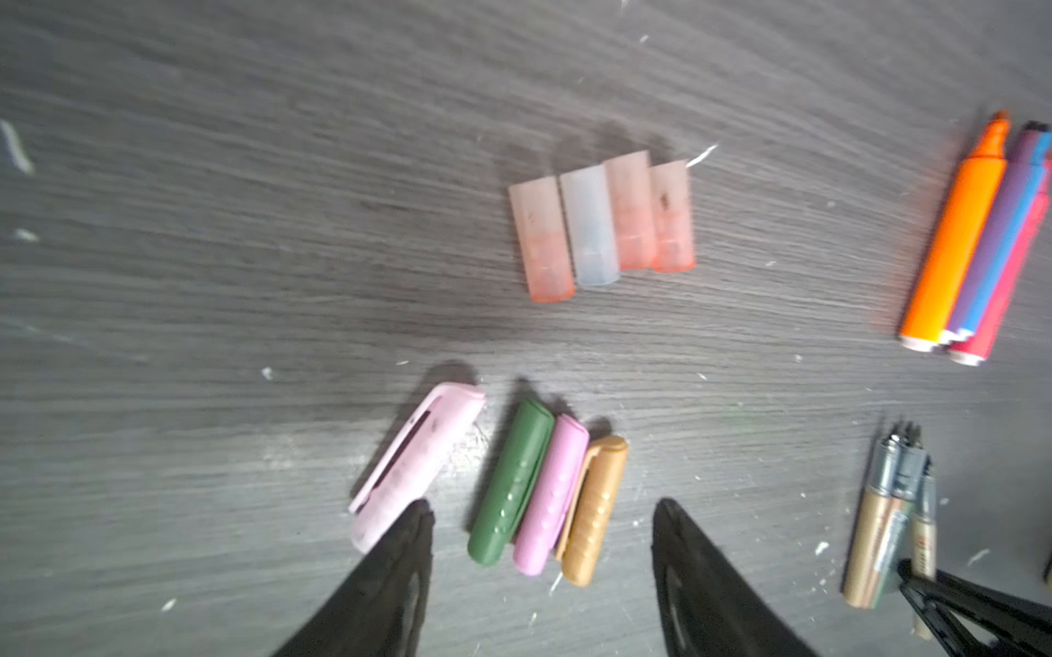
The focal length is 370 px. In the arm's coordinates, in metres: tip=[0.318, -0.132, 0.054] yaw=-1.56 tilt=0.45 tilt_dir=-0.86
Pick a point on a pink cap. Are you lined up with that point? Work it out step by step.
Pink cap: at (556, 480)
Where the gripper would land: (492, 437)
Offset right in the picture ≈ 0.022 m
Offset up in the picture ≈ -0.015 m
Picture right, in the arm's axes = (cos(yaw), sin(yaw)) = (cos(-1.56), sin(-1.56)) = (0.011, -1.000)
Picture up, in the arm's axes = (-sin(yaw), cos(yaw)) = (1.000, 0.011)
Move = offset right · picture right + offset up · picture up = 0.022 · (0.011, -1.000) + (-0.015) · (1.000, 0.011) = (-0.015, -0.022) m
Goal = tip + move = (0.318, -0.132) + (-0.015, -0.022) = (0.303, -0.154) m
Length of the move = √((-0.015)² + (-0.022)²) = 0.027 m
Lined up (within 0.02 m)? 0.027 ≥ 0.02, so no
